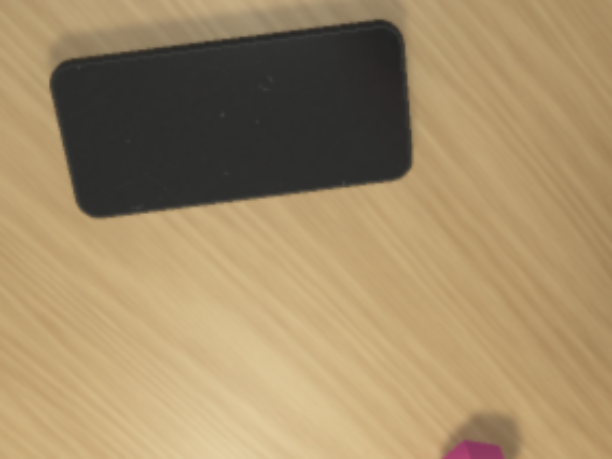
Along the viewing direction, how far away is the phone seen at (235, 119)?
(A) 0.167 m
(B) 0.337 m
Answer:
B
how far away is the spot at (210, 401) from the camera in this shot
(A) 0.407 m
(B) 0.241 m
Answer:
A
Work out how far the spot at (535, 238) is from the camera's viewpoint.
(A) 1.151 m
(B) 0.380 m
(C) 0.795 m
(D) 0.549 m
Answer:
B
